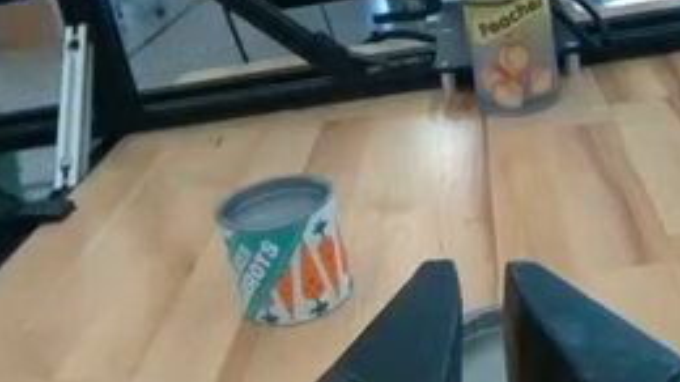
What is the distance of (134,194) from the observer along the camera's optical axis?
0.66 metres

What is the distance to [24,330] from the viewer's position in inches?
19.95

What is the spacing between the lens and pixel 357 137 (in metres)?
0.68

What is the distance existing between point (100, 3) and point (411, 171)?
34.1 cm

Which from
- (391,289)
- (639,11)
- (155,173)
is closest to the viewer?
(391,289)

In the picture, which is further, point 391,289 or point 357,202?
point 357,202

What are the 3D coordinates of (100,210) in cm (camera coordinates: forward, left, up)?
(65.1, 17.6, -1.4)

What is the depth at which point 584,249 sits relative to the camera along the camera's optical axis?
45.4 centimetres

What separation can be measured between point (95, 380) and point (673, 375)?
410mm

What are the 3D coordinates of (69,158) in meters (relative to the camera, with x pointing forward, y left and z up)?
(0.723, 0.221, 0.028)

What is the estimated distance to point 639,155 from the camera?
542 millimetres

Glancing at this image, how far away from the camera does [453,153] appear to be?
2.002 feet

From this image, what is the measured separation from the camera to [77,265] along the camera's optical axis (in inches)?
22.56

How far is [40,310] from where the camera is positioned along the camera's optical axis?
526 millimetres

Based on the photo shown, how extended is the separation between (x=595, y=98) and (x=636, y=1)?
0.20m

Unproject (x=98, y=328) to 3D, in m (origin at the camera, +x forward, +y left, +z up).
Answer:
(0.492, 0.133, -0.076)

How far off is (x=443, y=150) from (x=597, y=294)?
0.744 ft

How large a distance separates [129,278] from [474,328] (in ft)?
0.93

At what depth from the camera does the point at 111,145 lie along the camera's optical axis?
0.80 m

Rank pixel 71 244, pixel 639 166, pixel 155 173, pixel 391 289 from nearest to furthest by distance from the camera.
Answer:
pixel 391 289, pixel 639 166, pixel 71 244, pixel 155 173

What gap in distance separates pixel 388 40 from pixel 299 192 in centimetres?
46.3

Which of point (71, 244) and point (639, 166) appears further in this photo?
point (71, 244)

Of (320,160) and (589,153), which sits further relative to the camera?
(320,160)
